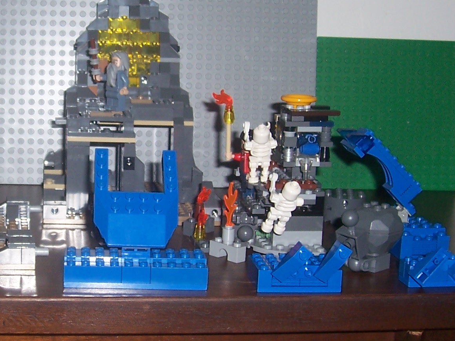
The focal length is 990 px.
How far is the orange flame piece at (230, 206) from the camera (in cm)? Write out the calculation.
Edge pixels: (231, 181), (228, 226)
Real size ≈ 2.8 cm
Size in the image = √((231 - 228)² + (226 - 181)²) = 45 px
Depth = focal length × real size / size in the image = 990 × 2.8 / 45 = 61.6 cm
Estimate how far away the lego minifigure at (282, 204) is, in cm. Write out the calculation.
Edge pixels: (298, 182), (263, 232)
Real size ≈ 3.8 cm
Size in the image = √((298 - 263)² + (232 - 182)²) = 61 px
Depth = focal length × real size / size in the image = 990 × 3.8 / 61 = 61.7 cm
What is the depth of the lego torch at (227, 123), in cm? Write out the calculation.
Edge pixels: (221, 89), (231, 159)
Real size ≈ 4.7 cm
Size in the image = √((231 - 221)² + (159 - 89)²) = 71 px
Depth = focal length × real size / size in the image = 990 × 4.7 / 71 = 65.5 cm
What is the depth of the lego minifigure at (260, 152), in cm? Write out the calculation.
Edge pixels: (262, 123), (259, 182)
Real size ≈ 3.8 cm
Size in the image = √((262 - 259)² + (182 - 123)²) = 59 px
Depth = focal length × real size / size in the image = 990 × 3.8 / 59 = 63.8 cm
